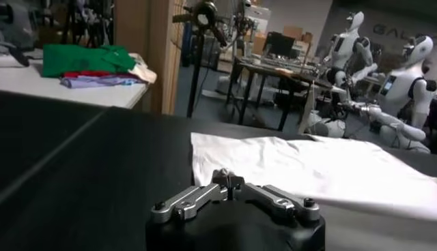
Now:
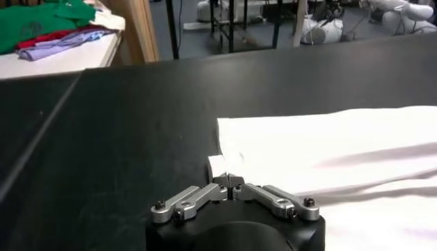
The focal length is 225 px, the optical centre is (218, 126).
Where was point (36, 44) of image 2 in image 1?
[78, 76]
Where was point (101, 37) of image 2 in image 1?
[132, 84]
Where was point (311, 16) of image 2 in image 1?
[317, 112]
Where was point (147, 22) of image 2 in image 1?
[172, 81]
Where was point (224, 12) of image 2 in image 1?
[241, 90]
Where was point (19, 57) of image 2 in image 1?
[60, 83]
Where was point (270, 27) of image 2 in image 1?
[279, 112]
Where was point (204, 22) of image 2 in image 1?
[221, 93]
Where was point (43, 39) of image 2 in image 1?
[85, 74]
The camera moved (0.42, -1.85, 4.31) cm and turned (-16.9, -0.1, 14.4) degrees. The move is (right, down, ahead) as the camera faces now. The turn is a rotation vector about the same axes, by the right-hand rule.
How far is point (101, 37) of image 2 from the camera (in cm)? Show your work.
In image 1: (132, 84)
Lens distortion: small
Corrected for the turn = (132, 84) rotated by (16.9, 0.1, -14.4) degrees = (107, 36)
Shift in x = 107 - 101 = 6 px, too small to triangulate
Depth: about 70.8 cm
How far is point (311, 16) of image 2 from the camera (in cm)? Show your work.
In image 1: (317, 112)
Lens distortion: small
Corrected for the turn = (317, 112) rotated by (16.9, 0.1, -14.4) degrees = (310, 15)
Shift in x = 310 - 311 = -1 px, too small to triangulate
Depth: about 268.3 cm
